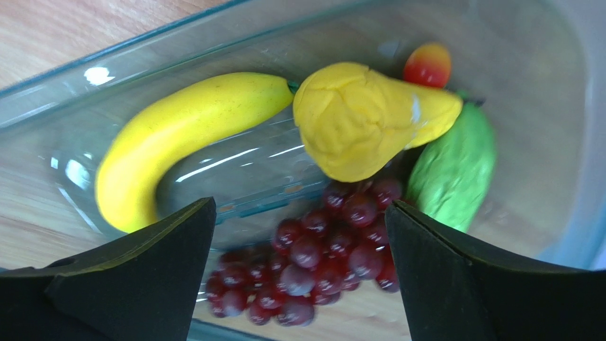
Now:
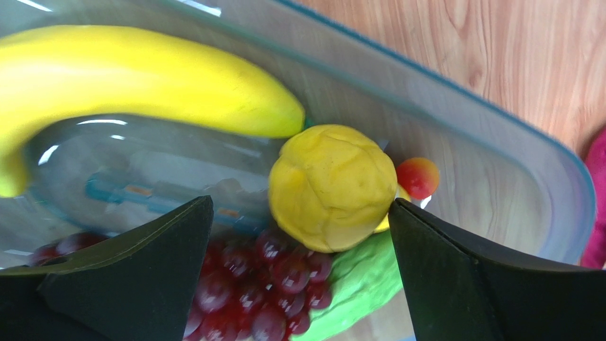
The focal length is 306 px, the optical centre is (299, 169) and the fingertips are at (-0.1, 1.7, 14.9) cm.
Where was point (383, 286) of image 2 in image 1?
[465, 178]
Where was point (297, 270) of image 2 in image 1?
[360, 205]
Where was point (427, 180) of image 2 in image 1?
[435, 66]
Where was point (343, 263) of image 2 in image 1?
[418, 175]
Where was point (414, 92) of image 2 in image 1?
out of view
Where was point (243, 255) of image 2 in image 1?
[318, 214]
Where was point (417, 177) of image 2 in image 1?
[424, 68]
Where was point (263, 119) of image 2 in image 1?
[253, 107]
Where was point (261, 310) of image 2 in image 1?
[352, 250]
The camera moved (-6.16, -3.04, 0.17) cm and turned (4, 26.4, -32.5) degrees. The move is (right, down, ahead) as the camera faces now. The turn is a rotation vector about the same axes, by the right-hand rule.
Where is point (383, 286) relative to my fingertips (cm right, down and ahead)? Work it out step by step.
In image 1: (465, 178)
Lens distortion: small
With the camera's turn undone = (465, 178) rotated by (-4, -26.4, 32.5) degrees = (285, 239)
Parallax in x = 285 − 383 = -98 px
Pixels from centre = 285 − 299 = -14 px
Depth = (focal length × move right − pixels from centre × move ahead) ÷ parallax = (306 × (-6.16) − (-14) × 0.17) ÷ (-98) = (-1884.96 − (-2.38)) ÷ (-98) = -1882.58 ÷ (-98) = 19.2 cm
Right of the camera = (x − centre x) × depth ÷ focal length = (383 − 299) × 19.2 ÷ 306 = 5.3 cm
Down from the camera = (y − centre y) × depth ÷ focal length = (286 − 169) × 19.2 ÷ 306 = 7.3 cm
From the fingertips = (right, down, depth) − fingertips = (5.3, 7.3, 19.2) − (-0.1, 1.7, 14.9) = (5.4, 5.6, 4.3) cm
Would the fingertips close on that exact spot? no
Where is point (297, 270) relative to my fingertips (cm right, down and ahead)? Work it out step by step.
In image 1: (360, 205)
Lens distortion: small
With the camera's turn undone = (360, 205) rotated by (-4, -26.4, 32.5) degrees = (187, 215)
Parallax in x = 187 − 297 = -110 px
Pixels from centre = 187 − 299 = -112 px
Depth = (focal length × move right − pixels from centre × move ahead) ÷ parallax = (306 × (-6.16) − (-112) × 0.17) ÷ (-110) = (-1884.96 − (-19.04)) ÷ (-110) = -1865.92 ÷ (-110) = 17.0 cm
Right of the camera = (x − centre x) × depth ÷ focal length = (297 − 299) × 17.0 ÷ 306 = -0.1 cm
Down from the camera = (y − centre y) × depth ÷ focal length = (270 − 169) × 17.0 ÷ 306 = 5.6 cm
From the fingertips = (right, down, depth) − fingertips = (-0.1, 5.6, 17.0) − (-0.1, 1.7, 14.9) = (0.0, 3.9, 2.1) cm
Would the fingertips close on that exact spot? no
